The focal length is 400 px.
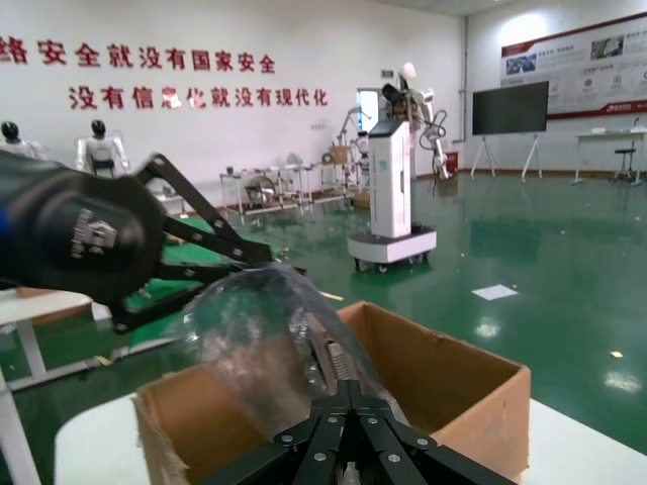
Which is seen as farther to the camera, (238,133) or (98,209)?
(238,133)

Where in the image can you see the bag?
[274, 343]

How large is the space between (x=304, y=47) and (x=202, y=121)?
6.703 feet

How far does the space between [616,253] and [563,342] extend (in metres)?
1.900

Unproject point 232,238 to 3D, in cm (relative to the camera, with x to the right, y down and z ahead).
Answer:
(-6.2, -0.4, 26.3)

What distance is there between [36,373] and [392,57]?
6.966 meters

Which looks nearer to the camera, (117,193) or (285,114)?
(117,193)

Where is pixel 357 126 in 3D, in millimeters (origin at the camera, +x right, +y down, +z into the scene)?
(552, -2057, 6885)

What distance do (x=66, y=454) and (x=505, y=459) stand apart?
56.5 centimetres

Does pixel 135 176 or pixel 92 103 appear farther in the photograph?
pixel 92 103

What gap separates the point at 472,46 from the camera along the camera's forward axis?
24.768 ft

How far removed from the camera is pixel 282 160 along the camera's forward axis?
643.7 centimetres

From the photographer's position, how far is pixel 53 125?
503.5 cm

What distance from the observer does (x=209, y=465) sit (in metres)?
0.458

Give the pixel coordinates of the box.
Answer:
(445, 383)

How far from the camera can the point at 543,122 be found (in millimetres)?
6722

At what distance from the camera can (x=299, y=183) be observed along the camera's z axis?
6192 mm

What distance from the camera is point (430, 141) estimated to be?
324.8 cm

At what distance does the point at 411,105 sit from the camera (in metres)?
3.132
